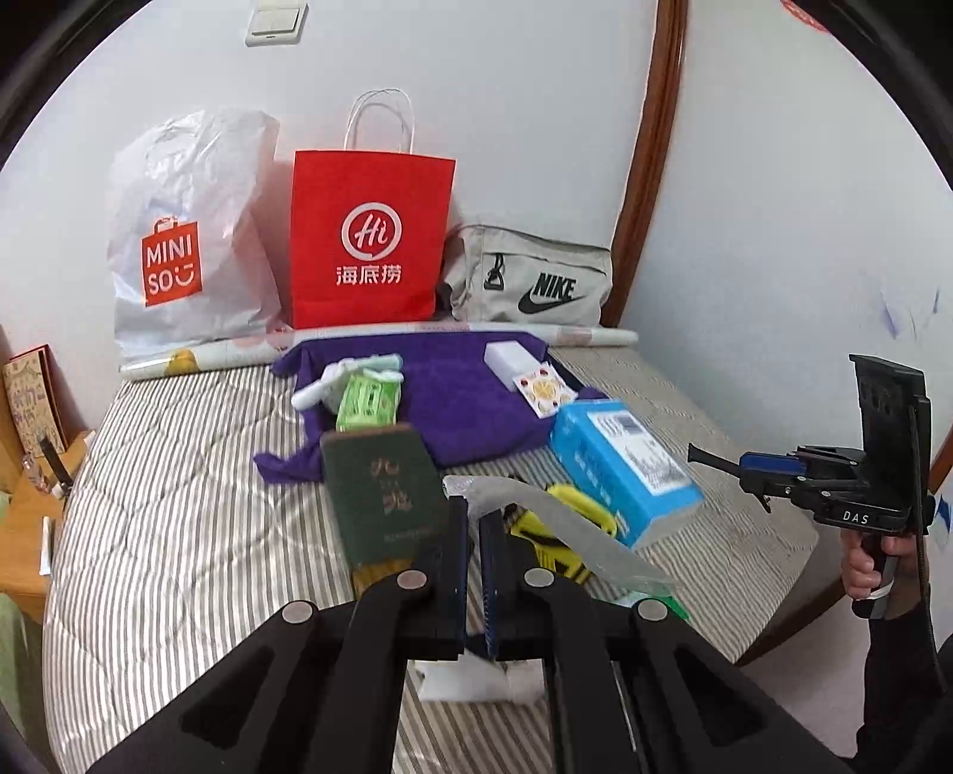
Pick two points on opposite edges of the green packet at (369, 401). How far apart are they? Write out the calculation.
Actual span ~ 5.4 cm
Edge pixels: (342, 397), (397, 405)
Span in the image = sqrt((397 - 342)**2 + (405 - 397)**2) = 56 px
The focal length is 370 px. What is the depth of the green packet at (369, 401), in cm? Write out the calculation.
Distance from the camera = focal length * actual span / span in the image = 370 * 5.4 / 56 = 35.7 cm
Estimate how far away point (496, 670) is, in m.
0.199
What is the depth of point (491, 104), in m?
0.479
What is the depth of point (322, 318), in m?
0.501
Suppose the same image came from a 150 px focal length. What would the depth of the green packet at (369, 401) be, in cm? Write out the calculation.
Distance from the camera = focal length * actual span / span in the image = 150 * 5.4 / 56 = 14.5 cm
